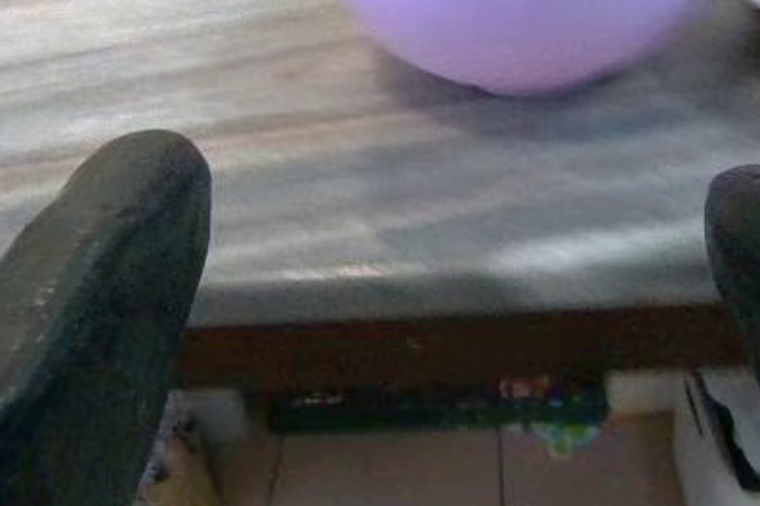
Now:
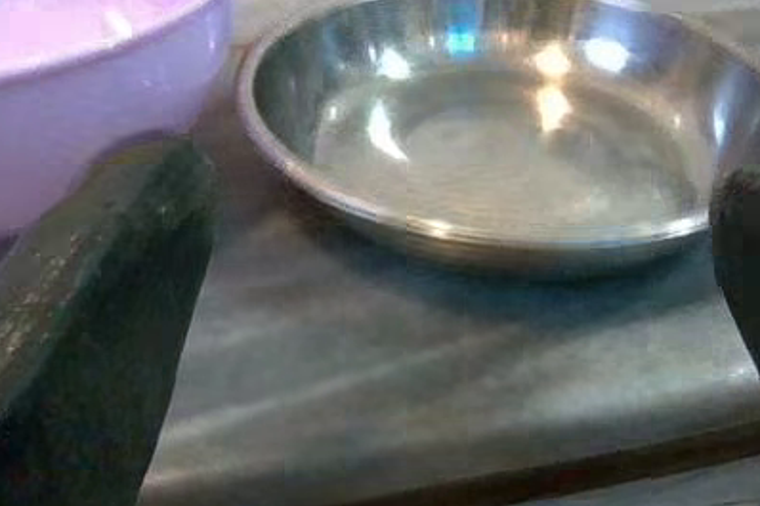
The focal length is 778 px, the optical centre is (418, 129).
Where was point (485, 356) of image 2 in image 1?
out of view
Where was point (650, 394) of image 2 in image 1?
out of view
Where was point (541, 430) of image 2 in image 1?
out of view
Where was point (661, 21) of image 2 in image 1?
out of view
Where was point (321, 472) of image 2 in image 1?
out of view
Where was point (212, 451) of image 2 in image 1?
out of view
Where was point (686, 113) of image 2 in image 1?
out of view
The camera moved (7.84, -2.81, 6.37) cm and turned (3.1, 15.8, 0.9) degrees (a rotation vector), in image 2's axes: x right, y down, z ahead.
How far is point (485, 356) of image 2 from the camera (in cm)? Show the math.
Same point in image 1: out of view, so can't triangulate
Estimated depth ≈ 18.1 cm
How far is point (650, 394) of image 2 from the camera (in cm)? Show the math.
Same point in image 1: out of view, so can't triangulate
Estimated depth ≈ 17.4 cm
